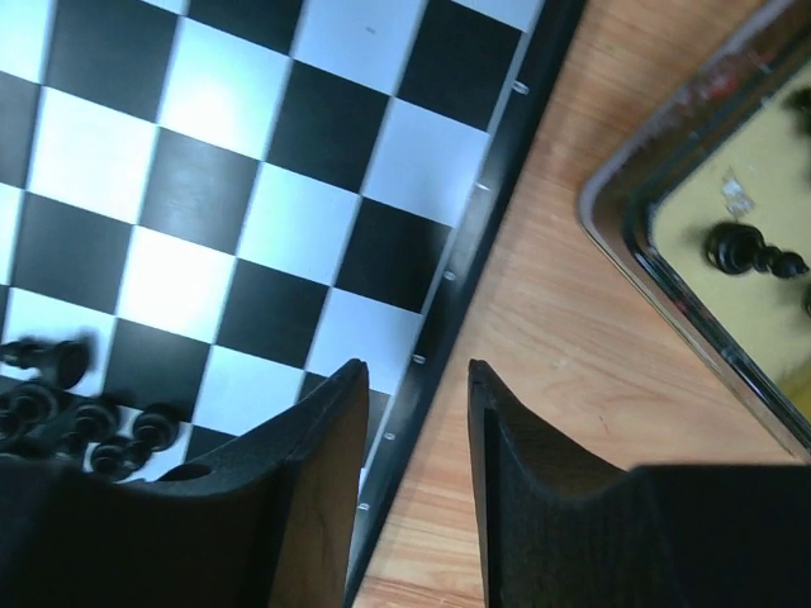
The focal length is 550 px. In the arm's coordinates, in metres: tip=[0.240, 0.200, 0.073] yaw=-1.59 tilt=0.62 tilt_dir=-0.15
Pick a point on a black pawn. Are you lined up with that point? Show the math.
Black pawn: at (740, 253)
Going straight down, the gripper lands at: (410, 328)
Offset right in the image ≈ 0.121 m
Offset up in the image ≈ 0.023 m
Image right, in the arm's axes = (cos(yaw), sin(yaw)) = (cos(-1.59), sin(-1.59)) = (-0.019, -1.000)
Image up, in the arm's axes = (-sin(yaw), cos(yaw)) = (1.000, -0.019)
Move = offset right · image right + offset up · image up = 0.121 · (-0.019, -1.000) + 0.023 · (1.000, -0.019) = (0.021, -0.121) m
Goal = tip + move = (0.240, 0.200) + (0.021, -0.121) = (0.261, 0.079) m
Distance to move = √(0.021² + (-0.121)²) = 0.123 m
Lined up (within 0.02 m)? 0.123 ≥ 0.02, so no
